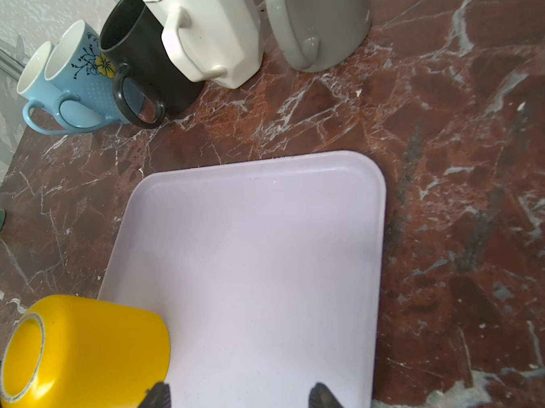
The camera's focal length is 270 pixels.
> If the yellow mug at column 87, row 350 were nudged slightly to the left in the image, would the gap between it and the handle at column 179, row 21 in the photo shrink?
no
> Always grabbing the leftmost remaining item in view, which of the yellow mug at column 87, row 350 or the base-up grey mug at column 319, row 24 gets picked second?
the base-up grey mug
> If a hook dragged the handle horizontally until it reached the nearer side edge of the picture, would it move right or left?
left
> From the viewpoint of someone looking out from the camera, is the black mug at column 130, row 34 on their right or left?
left
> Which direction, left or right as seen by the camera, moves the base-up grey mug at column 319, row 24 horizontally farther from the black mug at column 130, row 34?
right
